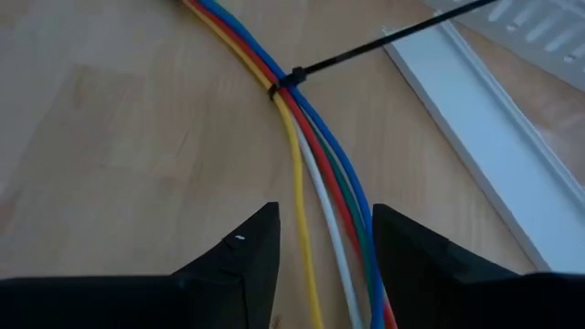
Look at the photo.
left or right from the gripper to the white strip at column 531, row 187:
Right
left or right from the gripper to the white slotted duct at column 537, row 26:
Right
remaining fingertip advance to the white slotted duct at column 537, row 26:
5 inches
the white slotted duct at column 537, row 26 up/down from approach axis (gripper frame):
3 inches up
